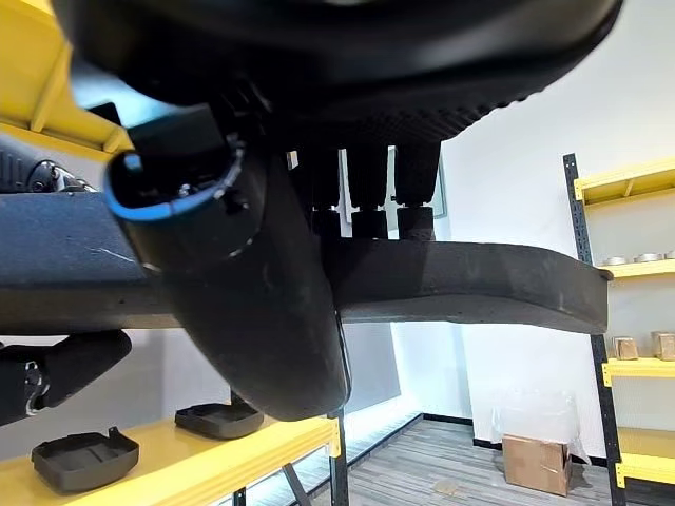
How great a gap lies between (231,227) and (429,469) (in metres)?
1.839

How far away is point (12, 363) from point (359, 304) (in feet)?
0.388

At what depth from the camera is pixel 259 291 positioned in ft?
0.207

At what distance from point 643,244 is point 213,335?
5.639 ft

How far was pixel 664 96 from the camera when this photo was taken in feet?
4.060

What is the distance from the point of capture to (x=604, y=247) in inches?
52.45

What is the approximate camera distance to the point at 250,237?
0.057 m

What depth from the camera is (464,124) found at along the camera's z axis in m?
0.066

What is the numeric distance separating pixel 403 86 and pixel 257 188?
2.9 cm

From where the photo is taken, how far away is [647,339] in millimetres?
1226

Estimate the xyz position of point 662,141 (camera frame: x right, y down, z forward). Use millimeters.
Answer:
(1276, -477, 1228)

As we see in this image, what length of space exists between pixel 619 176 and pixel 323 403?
4.975ft

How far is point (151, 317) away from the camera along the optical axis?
0.105 m

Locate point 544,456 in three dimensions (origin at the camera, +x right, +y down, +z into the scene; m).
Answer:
(0.866, 0.808, 1.324)

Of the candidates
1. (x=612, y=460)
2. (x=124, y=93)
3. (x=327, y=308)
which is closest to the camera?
(x=124, y=93)

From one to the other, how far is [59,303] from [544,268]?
151 millimetres

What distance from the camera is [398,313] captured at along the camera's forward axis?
0.336 ft

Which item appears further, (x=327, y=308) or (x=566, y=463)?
(x=566, y=463)

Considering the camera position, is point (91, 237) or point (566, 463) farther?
point (566, 463)

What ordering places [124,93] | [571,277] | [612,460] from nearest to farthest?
[124,93] < [571,277] < [612,460]

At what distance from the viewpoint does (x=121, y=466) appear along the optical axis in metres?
0.482

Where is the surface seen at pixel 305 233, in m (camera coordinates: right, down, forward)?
(-0.007, -0.007, 0.069)

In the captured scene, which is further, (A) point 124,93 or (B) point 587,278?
(B) point 587,278
